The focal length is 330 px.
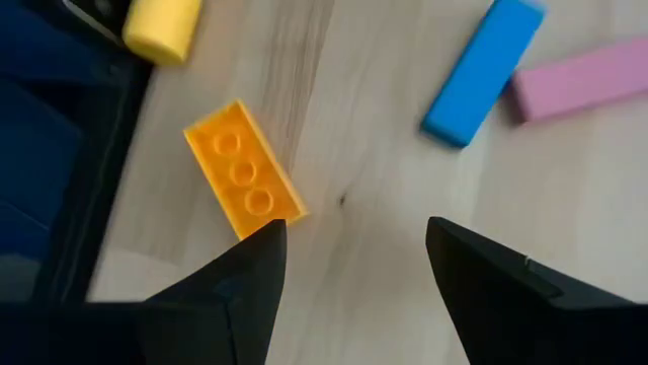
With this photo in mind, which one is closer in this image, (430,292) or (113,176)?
(430,292)

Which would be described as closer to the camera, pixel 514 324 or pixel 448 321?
pixel 514 324

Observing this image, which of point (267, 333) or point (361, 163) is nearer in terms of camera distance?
point (267, 333)

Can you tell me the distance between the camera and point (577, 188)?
0.160 m

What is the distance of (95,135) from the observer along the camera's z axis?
0.182 meters

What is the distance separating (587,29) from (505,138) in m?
0.072

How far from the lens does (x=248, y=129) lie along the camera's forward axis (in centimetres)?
15.5

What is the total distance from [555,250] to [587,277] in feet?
0.060

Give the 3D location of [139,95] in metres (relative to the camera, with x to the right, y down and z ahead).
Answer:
(-0.104, -0.049, 0.186)

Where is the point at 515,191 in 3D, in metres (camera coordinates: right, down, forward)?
(0.096, 0.004, 0.162)

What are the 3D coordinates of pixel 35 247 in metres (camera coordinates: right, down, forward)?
(-0.157, 0.036, 0.179)

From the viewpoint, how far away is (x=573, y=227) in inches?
6.21

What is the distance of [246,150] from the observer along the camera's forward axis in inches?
6.06

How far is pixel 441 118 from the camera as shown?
0.154 m

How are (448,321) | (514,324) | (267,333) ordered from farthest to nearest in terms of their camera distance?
1. (448,321)
2. (267,333)
3. (514,324)

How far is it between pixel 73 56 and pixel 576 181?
0.277 m

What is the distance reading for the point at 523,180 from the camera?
0.162 m

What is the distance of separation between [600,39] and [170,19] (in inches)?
8.61

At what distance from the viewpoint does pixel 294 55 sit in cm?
18.0

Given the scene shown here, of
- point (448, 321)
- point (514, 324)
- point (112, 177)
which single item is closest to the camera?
point (514, 324)

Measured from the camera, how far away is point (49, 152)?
7.30 inches

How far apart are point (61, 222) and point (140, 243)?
0.047 metres

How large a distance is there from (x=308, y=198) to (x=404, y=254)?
56 mm
